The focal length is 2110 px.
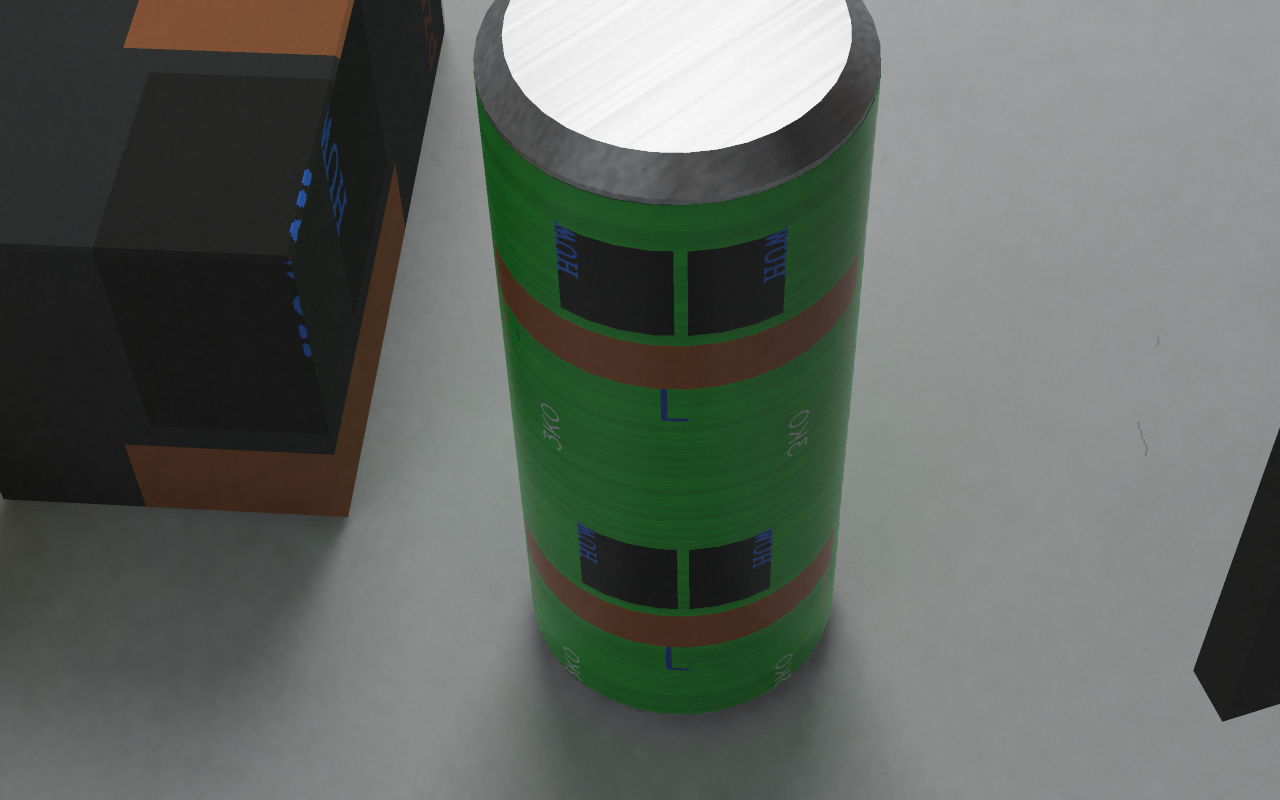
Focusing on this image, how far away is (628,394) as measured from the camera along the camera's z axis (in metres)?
0.289

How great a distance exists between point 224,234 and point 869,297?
14.0 cm

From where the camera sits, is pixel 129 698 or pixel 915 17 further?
pixel 915 17

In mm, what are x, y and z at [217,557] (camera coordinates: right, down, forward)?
(-77, 29, 383)

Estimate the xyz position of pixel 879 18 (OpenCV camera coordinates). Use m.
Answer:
(0.053, -0.085, 0.470)

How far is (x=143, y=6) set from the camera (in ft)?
1.214

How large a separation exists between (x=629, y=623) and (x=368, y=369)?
3.59 inches

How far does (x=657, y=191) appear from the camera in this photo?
25.7 centimetres

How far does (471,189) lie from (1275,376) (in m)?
0.166

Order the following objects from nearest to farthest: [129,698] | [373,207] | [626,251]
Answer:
[626,251] → [129,698] → [373,207]

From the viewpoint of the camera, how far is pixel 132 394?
0.363 meters

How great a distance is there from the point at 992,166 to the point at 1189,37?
0.061 metres

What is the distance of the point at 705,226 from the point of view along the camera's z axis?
26.1 centimetres

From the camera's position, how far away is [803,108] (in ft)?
0.857

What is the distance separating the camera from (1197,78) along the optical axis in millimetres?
456

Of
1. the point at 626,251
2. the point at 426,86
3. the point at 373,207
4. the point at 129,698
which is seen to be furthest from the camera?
the point at 426,86

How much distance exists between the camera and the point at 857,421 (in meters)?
0.400

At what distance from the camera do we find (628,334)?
27.9cm

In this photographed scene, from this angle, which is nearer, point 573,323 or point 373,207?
point 573,323

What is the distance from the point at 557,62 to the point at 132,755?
15.7 centimetres

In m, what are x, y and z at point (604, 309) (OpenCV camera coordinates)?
(-0.005, -0.012, 0.276)

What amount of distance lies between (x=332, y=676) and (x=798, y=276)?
13.4 centimetres

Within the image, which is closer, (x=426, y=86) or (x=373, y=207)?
(x=373, y=207)
